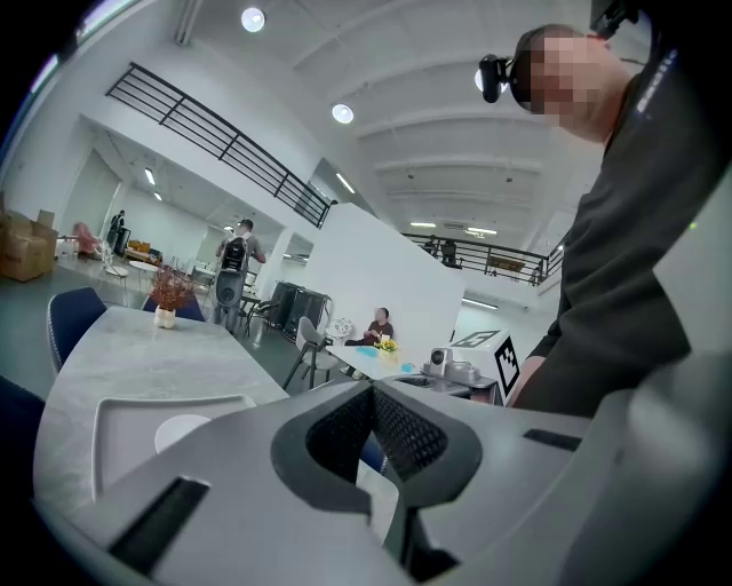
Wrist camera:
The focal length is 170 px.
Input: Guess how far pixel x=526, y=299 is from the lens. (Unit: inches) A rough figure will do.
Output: approximately 126 in
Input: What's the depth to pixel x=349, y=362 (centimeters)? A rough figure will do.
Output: approximately 112 cm
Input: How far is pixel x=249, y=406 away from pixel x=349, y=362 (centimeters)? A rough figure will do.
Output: approximately 79 cm
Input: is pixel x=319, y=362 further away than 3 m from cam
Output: no
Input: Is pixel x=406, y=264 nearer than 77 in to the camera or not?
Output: no
